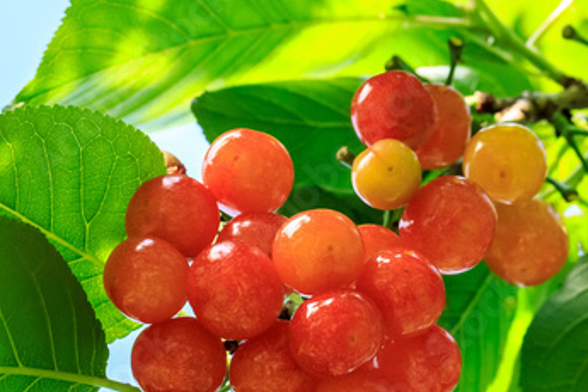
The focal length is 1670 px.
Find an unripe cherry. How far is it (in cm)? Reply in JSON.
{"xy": [236, 290], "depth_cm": 26.2}
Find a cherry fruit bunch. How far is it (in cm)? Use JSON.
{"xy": [328, 278], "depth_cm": 26.0}
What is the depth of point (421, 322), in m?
0.270
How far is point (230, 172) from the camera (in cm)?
27.9
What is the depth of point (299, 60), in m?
0.376
